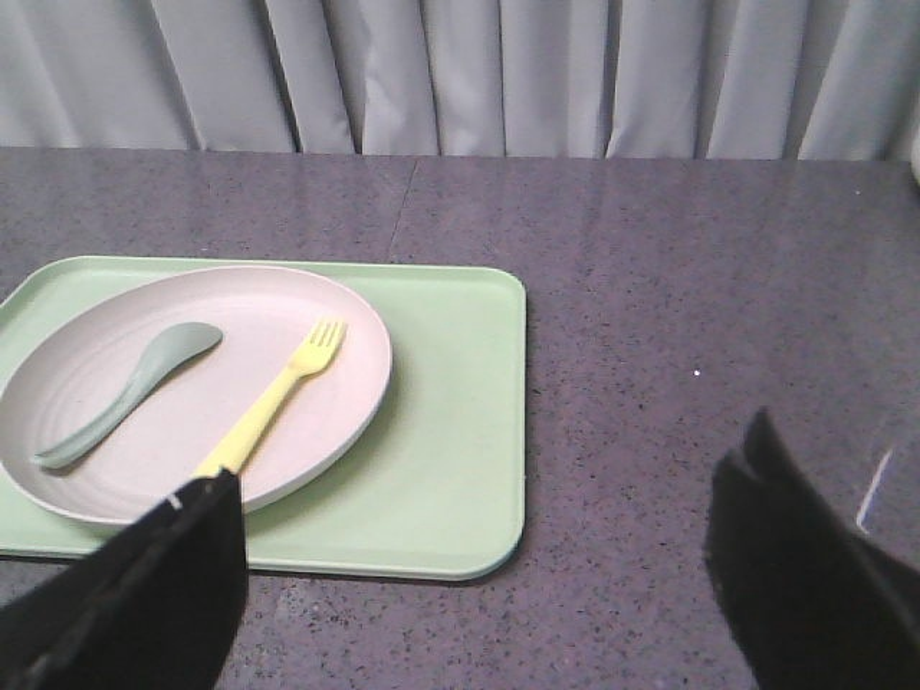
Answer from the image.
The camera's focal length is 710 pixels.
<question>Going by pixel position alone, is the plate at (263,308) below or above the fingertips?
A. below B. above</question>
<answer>B.</answer>
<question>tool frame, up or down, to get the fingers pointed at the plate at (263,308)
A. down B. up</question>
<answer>A.</answer>
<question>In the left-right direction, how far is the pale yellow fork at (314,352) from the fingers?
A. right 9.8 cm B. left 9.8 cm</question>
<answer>B.</answer>
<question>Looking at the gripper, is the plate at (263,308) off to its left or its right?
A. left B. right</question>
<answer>A.</answer>
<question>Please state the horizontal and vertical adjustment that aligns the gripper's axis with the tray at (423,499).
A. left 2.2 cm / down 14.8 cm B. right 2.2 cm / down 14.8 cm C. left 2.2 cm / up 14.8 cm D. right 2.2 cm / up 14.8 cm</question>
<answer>A.</answer>
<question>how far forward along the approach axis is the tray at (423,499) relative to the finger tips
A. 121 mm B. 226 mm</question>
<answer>B.</answer>
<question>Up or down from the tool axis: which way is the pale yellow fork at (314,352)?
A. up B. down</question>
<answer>B.</answer>
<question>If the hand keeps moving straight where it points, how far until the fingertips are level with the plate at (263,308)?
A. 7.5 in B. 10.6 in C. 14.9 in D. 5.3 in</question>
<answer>C.</answer>
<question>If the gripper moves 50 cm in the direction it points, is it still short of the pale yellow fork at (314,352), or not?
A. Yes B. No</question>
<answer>B.</answer>
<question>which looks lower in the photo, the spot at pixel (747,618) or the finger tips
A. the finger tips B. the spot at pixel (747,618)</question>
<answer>B.</answer>
